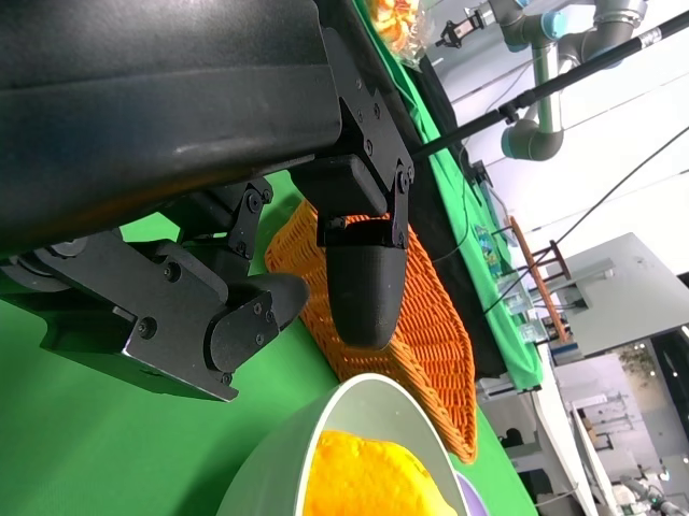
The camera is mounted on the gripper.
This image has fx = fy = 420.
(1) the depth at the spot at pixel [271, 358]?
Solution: 0.33 meters
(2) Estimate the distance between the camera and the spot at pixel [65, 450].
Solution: 0.18 meters
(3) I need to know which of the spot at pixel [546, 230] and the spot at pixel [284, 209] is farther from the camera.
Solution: The spot at pixel [546, 230]
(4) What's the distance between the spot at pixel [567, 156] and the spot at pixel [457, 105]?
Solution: 0.56 meters
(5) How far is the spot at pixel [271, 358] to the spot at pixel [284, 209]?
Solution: 0.16 meters
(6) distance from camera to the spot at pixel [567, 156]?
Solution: 1.88 meters
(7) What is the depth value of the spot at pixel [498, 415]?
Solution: 2.11 meters
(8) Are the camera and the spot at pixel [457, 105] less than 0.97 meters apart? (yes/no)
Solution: No
